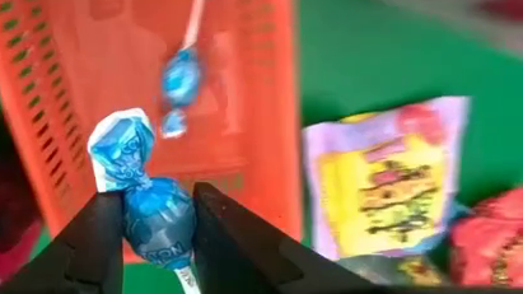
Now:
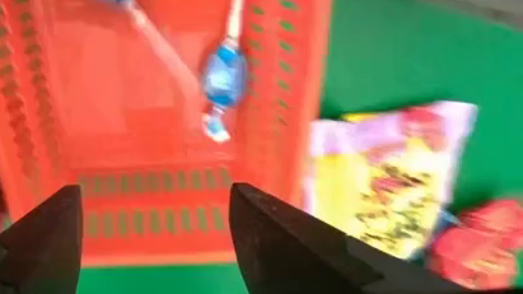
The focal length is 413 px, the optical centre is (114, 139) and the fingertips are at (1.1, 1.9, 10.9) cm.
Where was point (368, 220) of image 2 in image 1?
[374, 214]
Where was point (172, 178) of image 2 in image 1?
[189, 184]
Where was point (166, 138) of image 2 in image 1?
[180, 148]
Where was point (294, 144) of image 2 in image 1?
[281, 145]
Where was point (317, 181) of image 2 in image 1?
[321, 179]
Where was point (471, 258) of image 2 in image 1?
[490, 246]
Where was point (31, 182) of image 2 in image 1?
[62, 194]
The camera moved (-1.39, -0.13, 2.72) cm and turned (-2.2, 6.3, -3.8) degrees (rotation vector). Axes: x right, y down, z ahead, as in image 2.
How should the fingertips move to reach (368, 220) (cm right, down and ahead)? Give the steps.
Match in image 1: (374, 214)
Lens distortion: small
Corrected for the turn = (374, 214) rotated by (2.2, -6.3, 3.8) degrees = (309, 208)
Disparity in x = 309 − 368 = -59 px
Pixels from centre = 309 − 114 = 195 px
Depth = (focal length × move right − pixels from centre × move ahead) / disparity = (413 × (-1.39) − 195 × 2.72) / (-59) = (-574.07 − 530.4) / (-59) = -1104.47 / (-59) = 18.7 cm
Right of the camera ≈ 11.7 cm
Down from the camera ≈ 3.7 cm
Offset = (right, down, depth) − fingertips = (11.7, 3.7, 18.7) − (1.1, 1.9, 10.9) = (10.6, 1.8, 7.8) cm
Between the fingers? no
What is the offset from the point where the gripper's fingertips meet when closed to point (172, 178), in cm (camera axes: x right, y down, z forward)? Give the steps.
Match in image 1: (189, 184)
Lens distortion: small
Corrected for the turn = (189, 184) rotated by (2.2, -6.3, 3.8) degrees = (140, 171)
Disparity in x = 140 − 172 = -32 px
Pixels from centre = 140 − 114 = 26 px
Depth = (focal length × move right − pixels from centre × move ahead) / disparity = (413 × (-1.39) − 26 × 2.72) / (-32) = (-574.07 − 70.72) / (-32) = -644.79 / (-32) = 20.1 cm
Right of the camera = (x − centre x) × depth / focal length = (172 − 114) × 20.1 / 413 = 2.8 cm
Down from the camera = (y − centre y) × depth / focal length = (178 − 139) × 20.1 / 413 = 1.9 cm
Offset = (right, down, depth) − fingertips = (2.8, 1.9, 20.1) − (1.1, 1.9, 10.9) = (1.7, 0.0, 9.2) cm
Between the fingers? no
